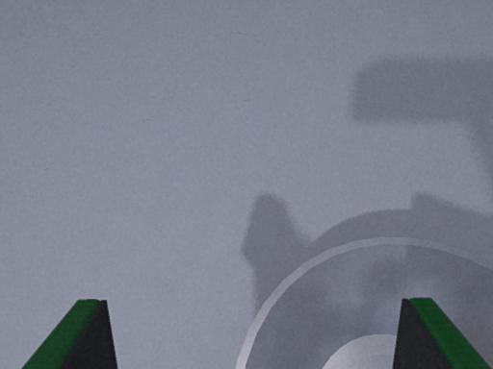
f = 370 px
In the wrist-mounted camera's frame, is an up or a down shift needed to point at point x=196, y=97?
Go up to aim at point x=196, y=97.

Still short of point x=360, y=278 after the jaws advance 0.03 meters straight ahead? Answer yes or no.
Yes.

Give the depth of point x=14, y=68 relative to the camera. Measure in m.
Around 0.271 meters.

Lateral offset, tool tip to point x=196, y=97? Measure in m.
Should be 0.037 meters left.

Find the left/right offset of point x=360, y=278 relative to the tips of the gripper. Measure in m.
0.044 meters right to line up with point x=360, y=278.

